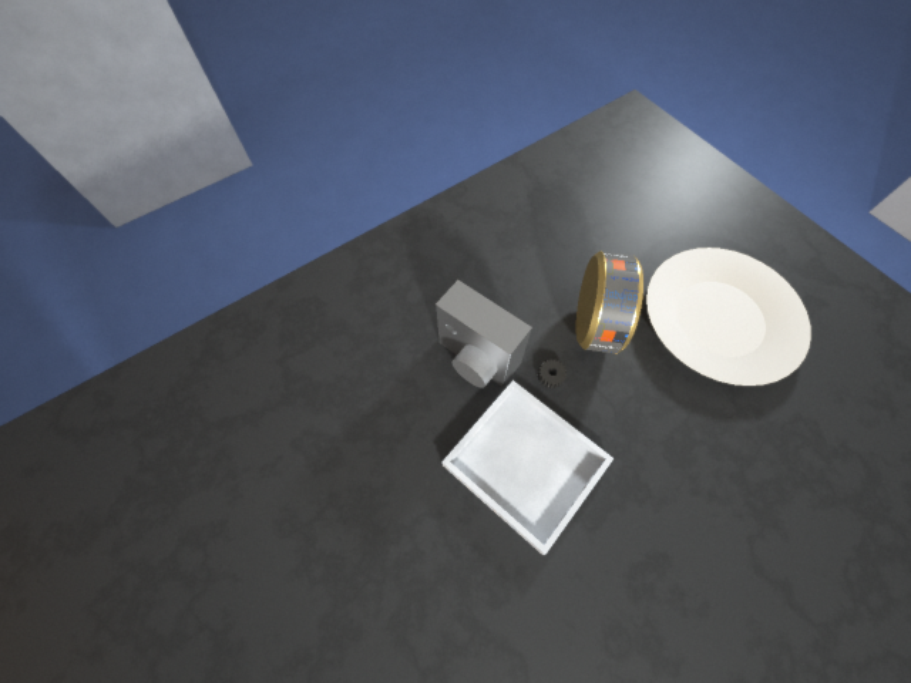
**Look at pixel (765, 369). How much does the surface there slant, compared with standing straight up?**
73°

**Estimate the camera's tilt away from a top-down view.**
26°

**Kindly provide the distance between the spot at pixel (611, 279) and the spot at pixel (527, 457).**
15.8 cm

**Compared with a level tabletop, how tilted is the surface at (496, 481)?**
0°

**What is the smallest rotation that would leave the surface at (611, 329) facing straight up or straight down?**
62°

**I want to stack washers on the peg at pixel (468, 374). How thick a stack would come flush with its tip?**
1.8 cm

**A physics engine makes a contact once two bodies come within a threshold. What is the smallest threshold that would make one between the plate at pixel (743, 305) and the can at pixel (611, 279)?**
2.7 cm

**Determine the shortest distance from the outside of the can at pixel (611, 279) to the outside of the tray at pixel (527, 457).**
6.0 cm

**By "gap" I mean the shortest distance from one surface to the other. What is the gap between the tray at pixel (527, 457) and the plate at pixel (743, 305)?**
11.0 cm

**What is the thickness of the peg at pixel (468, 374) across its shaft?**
3.5 cm

